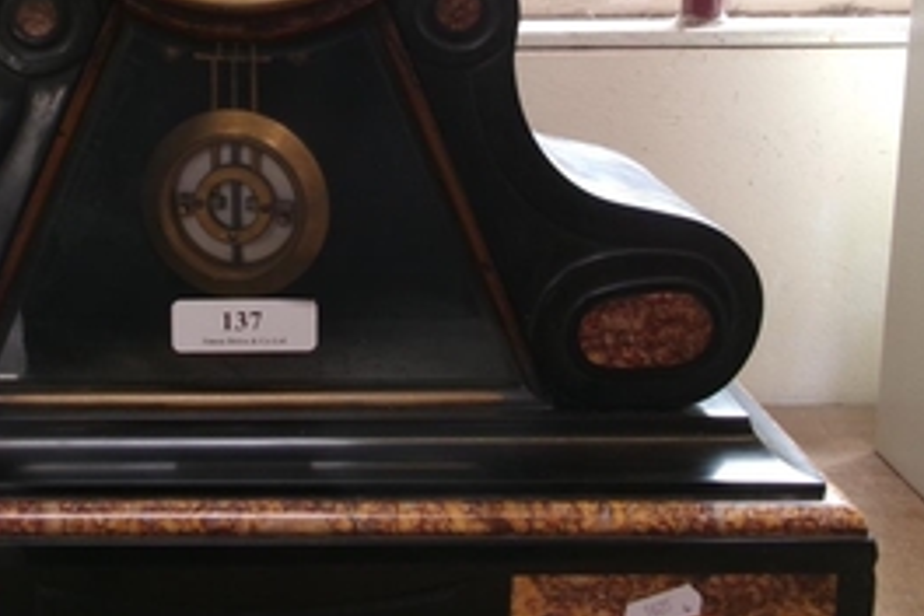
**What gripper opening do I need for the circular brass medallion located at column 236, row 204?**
Roughly 0.063 m.

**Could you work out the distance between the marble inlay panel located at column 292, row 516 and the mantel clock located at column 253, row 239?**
Roughly 0.101 m.

